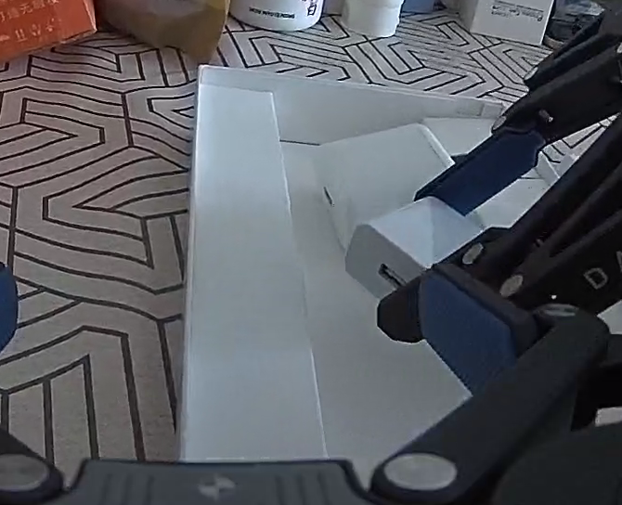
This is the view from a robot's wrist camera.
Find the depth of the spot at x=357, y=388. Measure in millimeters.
243 mm.
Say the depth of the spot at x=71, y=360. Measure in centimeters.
22.8 cm.
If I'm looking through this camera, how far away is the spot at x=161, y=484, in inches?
2.4 in.
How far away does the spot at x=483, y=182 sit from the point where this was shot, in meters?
0.252 m.
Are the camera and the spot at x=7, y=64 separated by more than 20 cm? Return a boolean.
True
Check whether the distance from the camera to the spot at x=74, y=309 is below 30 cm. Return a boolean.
True
